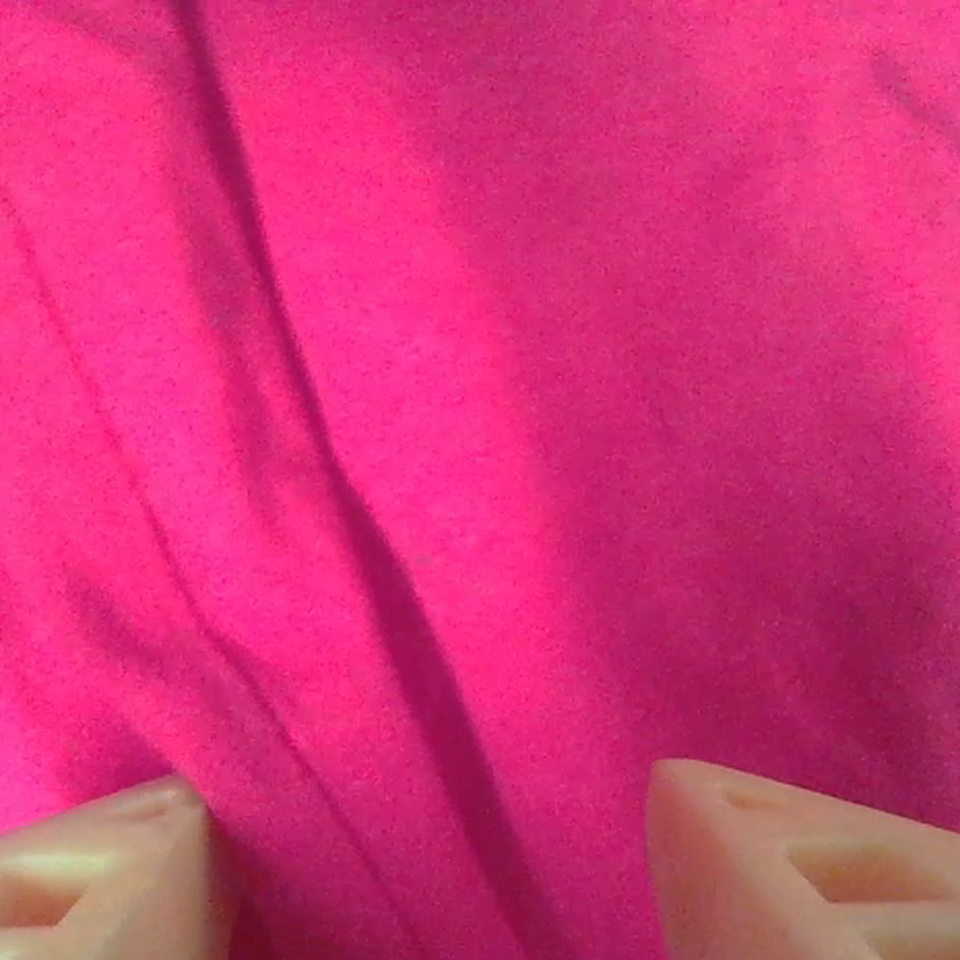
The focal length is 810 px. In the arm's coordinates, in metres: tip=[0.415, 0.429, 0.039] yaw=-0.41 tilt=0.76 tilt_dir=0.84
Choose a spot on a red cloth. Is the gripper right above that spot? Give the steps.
Red cloth: at (397, 422)
Spot straight below the gripper: (421, 794)
Error right in the image ≈ -0.002 m
Error up in the image ≈ 0.053 m
Image right, in the arm's axes = (cos(yaw), sin(yaw)) = (cos(-0.41), sin(-0.41)) = (0.917, -0.399)
Image up, in the arm's axes = (-sin(yaw), cos(yaw)) = (0.399, 0.917)
Move = error right × image right + error up × image up = -0.002 × (0.917, -0.399) + 0.053 × (0.399, 0.917) = (0.019, 0.049) m
New position = tip + move = (0.415, 0.429) + (0.019, 0.049) = (0.434, 0.478) m
Distance to move = √(0.019² + 0.049²) = 0.053 m
Lined up (within 0.02 m)? 0.053 ≥ 0.02, so no
